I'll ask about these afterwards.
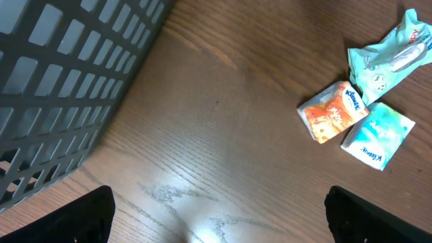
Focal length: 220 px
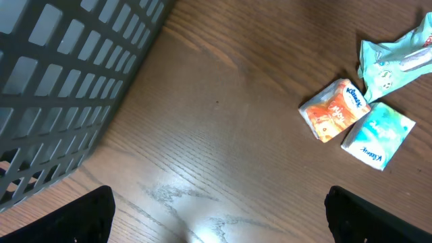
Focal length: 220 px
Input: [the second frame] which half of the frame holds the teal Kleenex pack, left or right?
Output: Right.
